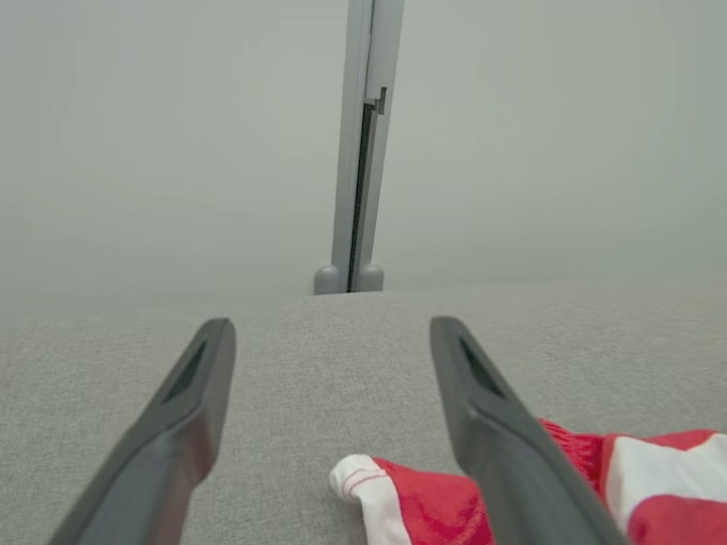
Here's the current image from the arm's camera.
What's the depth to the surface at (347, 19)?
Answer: about 63.5 centimetres
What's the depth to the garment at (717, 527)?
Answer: about 18.5 centimetres
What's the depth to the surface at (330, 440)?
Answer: about 27.1 centimetres
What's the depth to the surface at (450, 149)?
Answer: about 74.9 centimetres
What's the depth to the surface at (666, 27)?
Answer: about 74.5 centimetres
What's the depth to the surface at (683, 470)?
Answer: about 21.5 centimetres
